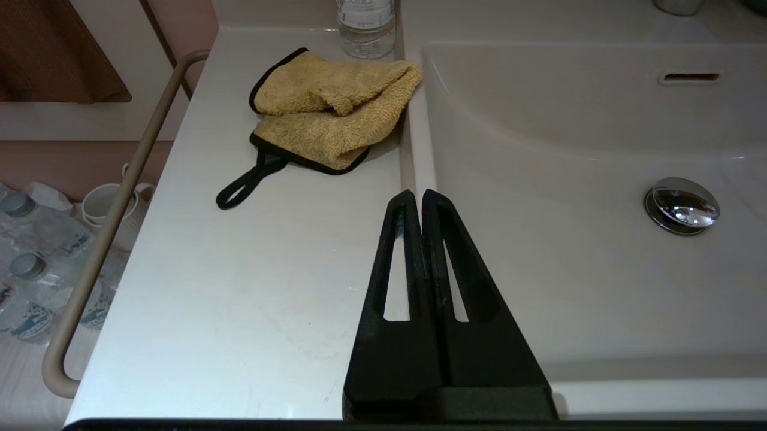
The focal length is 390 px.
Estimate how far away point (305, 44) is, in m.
0.476
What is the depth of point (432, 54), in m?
0.410
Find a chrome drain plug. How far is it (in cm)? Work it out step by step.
Pixel: (683, 203)
Edge pixels: (657, 182), (705, 230)
Apparent size = sqrt((705 - 657)^2 + (230 - 182)^2) = 68 px
True size ≈ 6.6 cm
Depth = focal length * true size / apparent size = 390 * 6.6 / 68 = 37.9 cm
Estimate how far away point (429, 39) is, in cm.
40.1
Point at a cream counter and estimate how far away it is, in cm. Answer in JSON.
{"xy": [239, 270], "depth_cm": 29.2}
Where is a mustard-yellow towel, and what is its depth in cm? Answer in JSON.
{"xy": [336, 110], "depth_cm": 32.4}
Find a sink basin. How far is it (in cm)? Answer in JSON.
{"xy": [569, 179], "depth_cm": 43.2}
